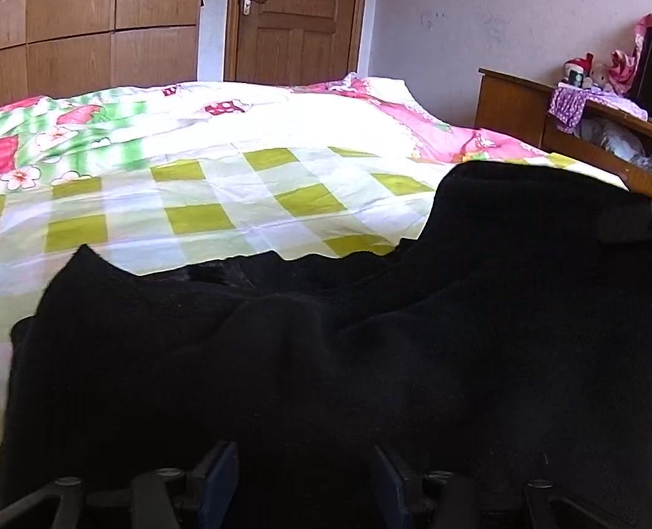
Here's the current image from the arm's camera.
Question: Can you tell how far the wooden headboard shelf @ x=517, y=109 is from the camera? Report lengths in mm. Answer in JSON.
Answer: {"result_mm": 1426}

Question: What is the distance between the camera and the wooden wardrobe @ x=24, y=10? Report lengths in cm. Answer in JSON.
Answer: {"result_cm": 153.8}

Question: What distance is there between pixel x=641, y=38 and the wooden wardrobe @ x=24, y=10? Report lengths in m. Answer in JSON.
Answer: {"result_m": 2.496}

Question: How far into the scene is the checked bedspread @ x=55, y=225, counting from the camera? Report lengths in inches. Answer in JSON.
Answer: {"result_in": 14.5}

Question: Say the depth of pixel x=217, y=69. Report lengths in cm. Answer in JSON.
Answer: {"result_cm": 260.8}

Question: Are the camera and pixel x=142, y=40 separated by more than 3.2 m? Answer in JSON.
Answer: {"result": false}

